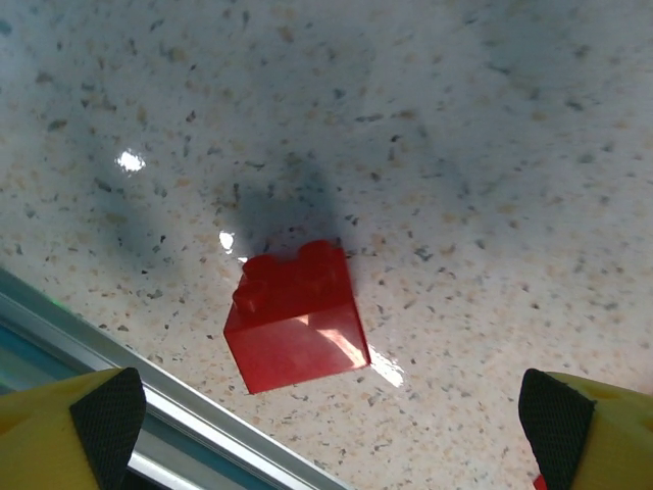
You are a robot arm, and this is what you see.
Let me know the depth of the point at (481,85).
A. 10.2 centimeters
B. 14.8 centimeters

A

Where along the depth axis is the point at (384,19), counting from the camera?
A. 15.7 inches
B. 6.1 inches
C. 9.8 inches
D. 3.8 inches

D

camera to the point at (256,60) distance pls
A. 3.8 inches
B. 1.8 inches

A

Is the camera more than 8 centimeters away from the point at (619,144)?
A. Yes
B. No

A

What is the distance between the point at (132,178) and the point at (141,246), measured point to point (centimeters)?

2.0 centimeters

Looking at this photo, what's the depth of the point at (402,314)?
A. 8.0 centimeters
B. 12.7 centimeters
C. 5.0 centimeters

B

